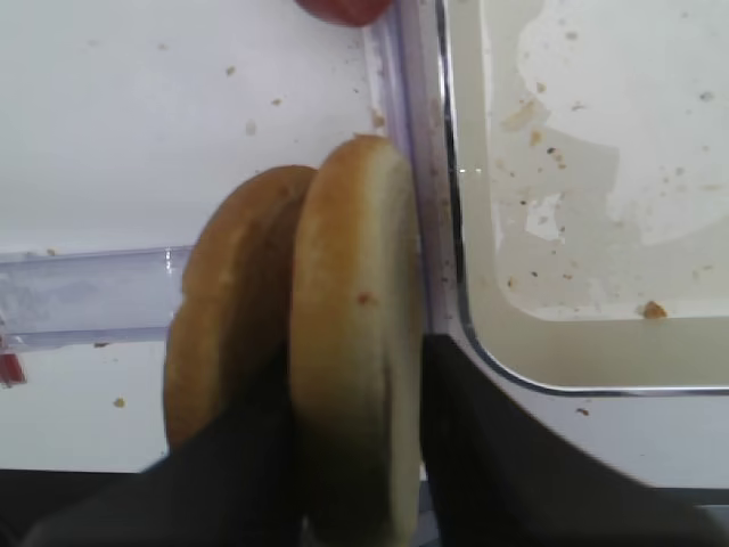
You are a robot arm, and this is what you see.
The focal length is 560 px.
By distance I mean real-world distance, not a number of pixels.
line length the spot at 686,350 to the spot at 713,51: 82 millimeters
sensor-to-tray near 592,171 distance: 159 millimeters
more distant of the spot at 40,475 / the spot at 704,112: The spot at 40,475
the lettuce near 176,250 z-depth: Not in frame
